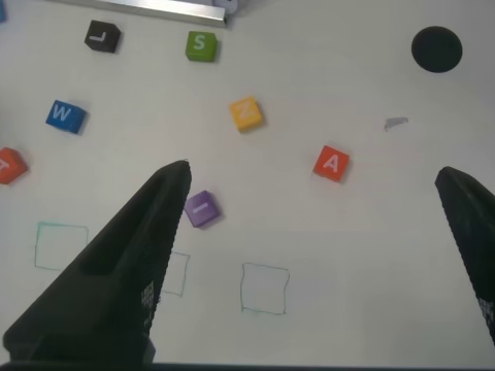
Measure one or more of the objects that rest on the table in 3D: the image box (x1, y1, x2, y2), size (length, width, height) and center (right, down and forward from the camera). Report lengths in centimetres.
1. blue letter cube: [46, 100, 86, 134], [3.4, 3.0, 1.6], [-20.3, -7.6, 40.7] cm
2. green letter cube: [186, 31, 218, 62], [3.3, 3.2, 1.8], [-5.1, -15.9, 39.9] cm
3. black letter cube: [85, 21, 121, 53], [3.3, 3.2, 1.7], [-16.9, -17.3, 41.8] cm

